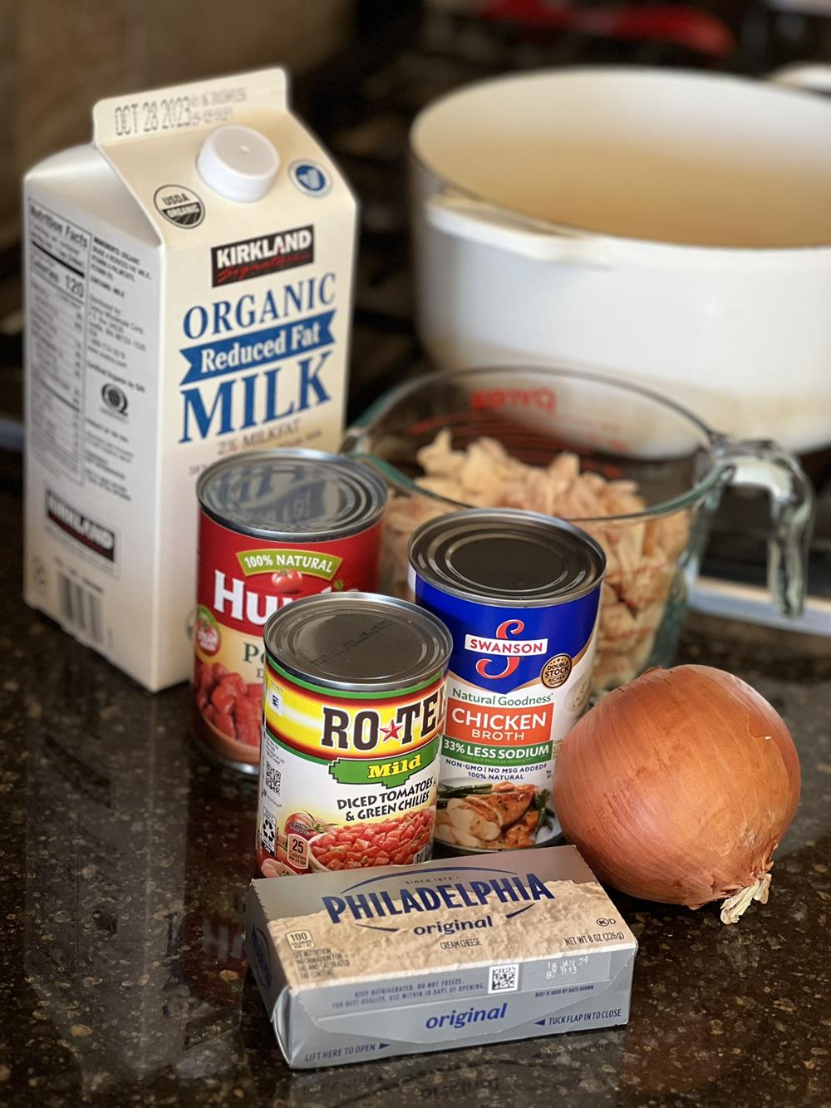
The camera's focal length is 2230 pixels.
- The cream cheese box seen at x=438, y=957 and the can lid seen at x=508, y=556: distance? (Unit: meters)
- about 0.165 m
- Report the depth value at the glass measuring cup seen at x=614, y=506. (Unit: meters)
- about 0.945 m
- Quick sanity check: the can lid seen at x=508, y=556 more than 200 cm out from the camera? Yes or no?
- no
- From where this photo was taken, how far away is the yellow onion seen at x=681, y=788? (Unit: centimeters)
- about 78.3 cm
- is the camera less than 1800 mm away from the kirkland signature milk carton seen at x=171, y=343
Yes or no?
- yes
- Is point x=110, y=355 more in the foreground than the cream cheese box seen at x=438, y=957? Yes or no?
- no
